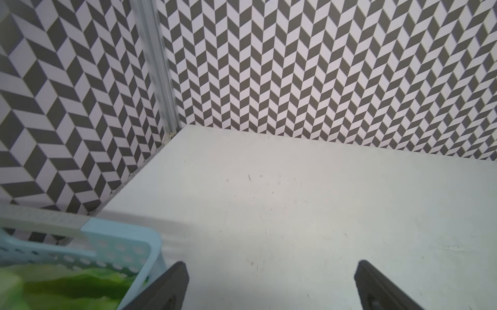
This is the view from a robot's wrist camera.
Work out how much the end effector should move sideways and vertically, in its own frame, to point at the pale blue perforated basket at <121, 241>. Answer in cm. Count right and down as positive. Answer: (-11.7, 3.2)
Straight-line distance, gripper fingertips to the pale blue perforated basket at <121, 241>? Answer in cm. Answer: 12.7
